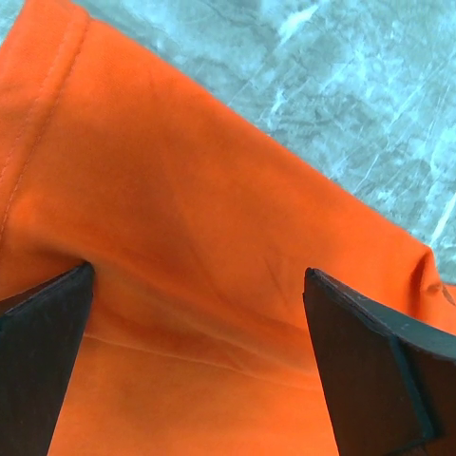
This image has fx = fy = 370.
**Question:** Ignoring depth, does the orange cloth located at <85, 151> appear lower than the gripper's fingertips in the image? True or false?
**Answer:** false

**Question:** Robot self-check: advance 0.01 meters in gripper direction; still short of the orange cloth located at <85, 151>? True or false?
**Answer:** true

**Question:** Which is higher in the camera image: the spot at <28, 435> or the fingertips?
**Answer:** the fingertips

